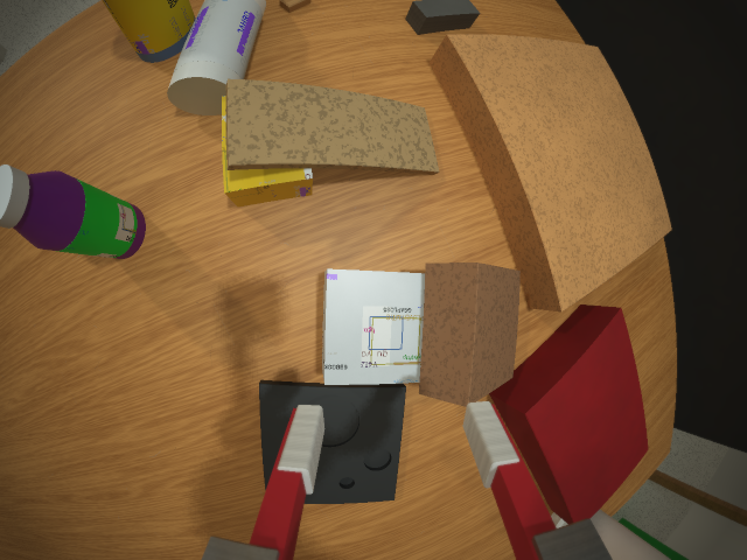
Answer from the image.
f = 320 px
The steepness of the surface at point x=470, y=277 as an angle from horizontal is 55 degrees.
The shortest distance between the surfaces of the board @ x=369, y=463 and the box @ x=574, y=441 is 0.08 meters.
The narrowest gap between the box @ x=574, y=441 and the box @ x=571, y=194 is 0.03 meters.
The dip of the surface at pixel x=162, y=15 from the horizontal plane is 90 degrees.
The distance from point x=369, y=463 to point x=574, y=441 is 0.19 meters.
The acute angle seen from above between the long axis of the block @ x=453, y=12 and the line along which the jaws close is 28 degrees.
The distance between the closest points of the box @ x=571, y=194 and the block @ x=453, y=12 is 0.04 meters.
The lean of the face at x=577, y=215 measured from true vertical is 90 degrees.
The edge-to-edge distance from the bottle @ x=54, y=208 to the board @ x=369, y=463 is 0.15 meters.
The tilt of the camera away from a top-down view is 11 degrees.
